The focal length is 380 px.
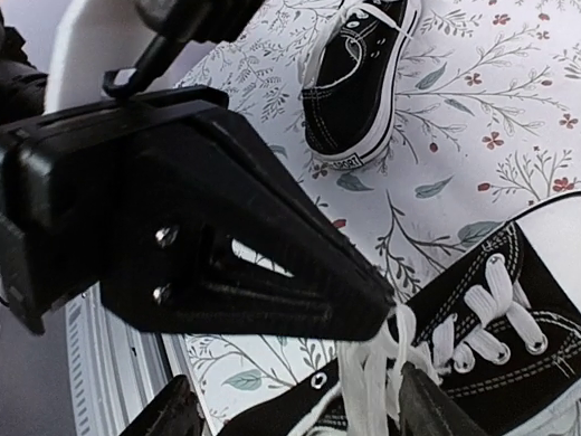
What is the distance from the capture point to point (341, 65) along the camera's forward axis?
0.903 ft

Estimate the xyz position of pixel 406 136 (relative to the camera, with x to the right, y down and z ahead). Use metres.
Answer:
(0.084, -0.058, 0.263)

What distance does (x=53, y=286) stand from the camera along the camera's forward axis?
0.295ft

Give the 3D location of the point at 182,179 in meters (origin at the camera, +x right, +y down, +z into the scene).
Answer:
(-0.026, -0.009, 0.088)

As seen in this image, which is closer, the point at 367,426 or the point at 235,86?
the point at 367,426

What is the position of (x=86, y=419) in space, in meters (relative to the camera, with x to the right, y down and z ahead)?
(-0.198, 0.199, 0.301)

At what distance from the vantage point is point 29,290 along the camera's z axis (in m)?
0.084

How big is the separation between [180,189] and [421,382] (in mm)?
75

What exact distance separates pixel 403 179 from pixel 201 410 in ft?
0.705

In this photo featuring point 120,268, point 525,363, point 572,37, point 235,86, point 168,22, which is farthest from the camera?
point 235,86

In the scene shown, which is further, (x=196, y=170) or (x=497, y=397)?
(x=497, y=397)

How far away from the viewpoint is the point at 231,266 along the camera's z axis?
12.4cm

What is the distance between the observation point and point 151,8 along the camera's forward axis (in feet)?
0.249

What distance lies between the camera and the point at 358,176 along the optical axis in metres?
0.271

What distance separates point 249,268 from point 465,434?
83 mm

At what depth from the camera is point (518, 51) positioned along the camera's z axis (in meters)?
0.238

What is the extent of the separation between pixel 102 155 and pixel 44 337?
47.9 cm

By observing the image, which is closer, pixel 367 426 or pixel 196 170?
pixel 196 170

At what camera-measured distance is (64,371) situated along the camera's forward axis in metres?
0.358

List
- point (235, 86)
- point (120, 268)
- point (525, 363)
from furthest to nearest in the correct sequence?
point (235, 86) > point (525, 363) > point (120, 268)

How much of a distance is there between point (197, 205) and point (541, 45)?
0.939 ft

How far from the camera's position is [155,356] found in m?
0.296

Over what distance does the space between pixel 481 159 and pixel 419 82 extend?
3.77 inches
